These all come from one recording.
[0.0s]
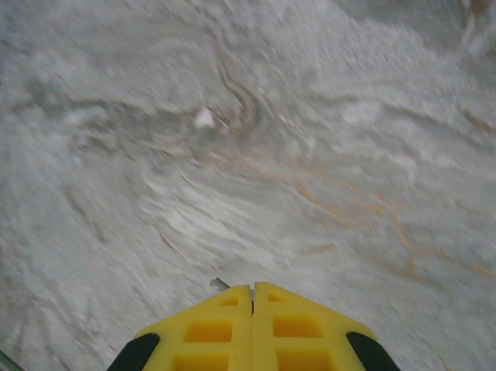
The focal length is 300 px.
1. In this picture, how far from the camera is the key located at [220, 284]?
I'd estimate 229 millimetres.
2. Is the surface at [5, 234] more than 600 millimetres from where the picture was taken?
no
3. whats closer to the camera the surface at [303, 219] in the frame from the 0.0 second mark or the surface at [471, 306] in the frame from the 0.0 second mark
The surface at [471, 306] in the frame from the 0.0 second mark is closest.
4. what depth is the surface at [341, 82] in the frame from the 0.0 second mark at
The depth is 205 millimetres.
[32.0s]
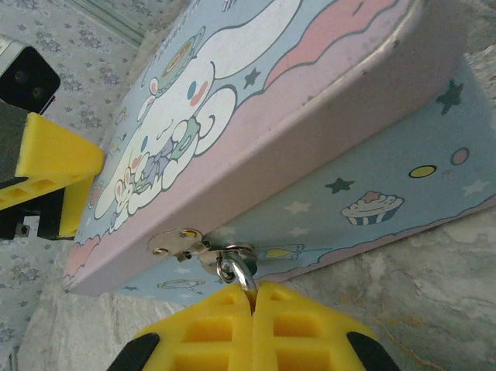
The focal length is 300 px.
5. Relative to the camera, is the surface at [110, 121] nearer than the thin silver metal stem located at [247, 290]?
no
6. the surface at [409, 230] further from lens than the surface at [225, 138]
yes
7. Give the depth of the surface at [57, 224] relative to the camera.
Estimated at 217 millimetres.
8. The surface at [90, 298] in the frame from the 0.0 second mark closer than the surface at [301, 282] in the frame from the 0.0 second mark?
no
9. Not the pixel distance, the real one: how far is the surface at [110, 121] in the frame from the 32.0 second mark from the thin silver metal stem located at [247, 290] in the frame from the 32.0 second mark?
Approximately 734 millimetres.
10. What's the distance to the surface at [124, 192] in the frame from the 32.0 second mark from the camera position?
I'd estimate 119 millimetres.
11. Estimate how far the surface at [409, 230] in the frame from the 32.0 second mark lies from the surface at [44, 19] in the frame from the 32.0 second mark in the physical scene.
About 812 millimetres.
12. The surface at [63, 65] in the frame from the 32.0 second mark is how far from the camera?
Its depth is about 654 millimetres.
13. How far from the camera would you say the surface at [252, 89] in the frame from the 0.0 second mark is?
It's about 244 millimetres away.
